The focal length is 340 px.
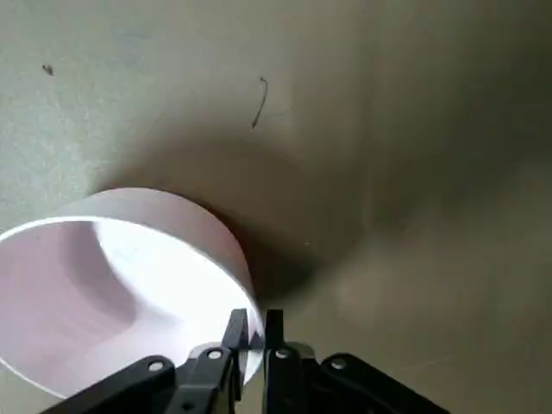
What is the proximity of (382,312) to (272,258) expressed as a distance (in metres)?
0.07

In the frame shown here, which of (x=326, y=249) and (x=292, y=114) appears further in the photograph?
(x=326, y=249)

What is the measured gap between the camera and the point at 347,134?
0.474 ft

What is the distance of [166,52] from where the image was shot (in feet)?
0.43

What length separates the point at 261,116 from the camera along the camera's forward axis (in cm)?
14.1

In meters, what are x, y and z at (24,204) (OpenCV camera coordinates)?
(-0.127, -0.002, 0.166)

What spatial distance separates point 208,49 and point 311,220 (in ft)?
0.29

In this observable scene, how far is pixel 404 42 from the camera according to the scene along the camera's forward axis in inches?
4.96

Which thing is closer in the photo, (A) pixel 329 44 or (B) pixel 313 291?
(A) pixel 329 44

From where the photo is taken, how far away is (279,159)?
0.15m

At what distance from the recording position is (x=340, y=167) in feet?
0.50

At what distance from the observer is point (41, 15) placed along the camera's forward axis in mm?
126

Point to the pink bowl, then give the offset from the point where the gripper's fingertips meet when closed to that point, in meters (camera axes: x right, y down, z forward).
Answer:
(202, 228), offset (-0.023, -0.046, -0.015)

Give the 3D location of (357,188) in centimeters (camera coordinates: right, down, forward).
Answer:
(3.8, -0.9, 15.7)

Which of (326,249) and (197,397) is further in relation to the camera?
(326,249)

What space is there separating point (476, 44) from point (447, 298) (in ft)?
0.43

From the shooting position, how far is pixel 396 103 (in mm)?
137

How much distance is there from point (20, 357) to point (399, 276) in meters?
0.19
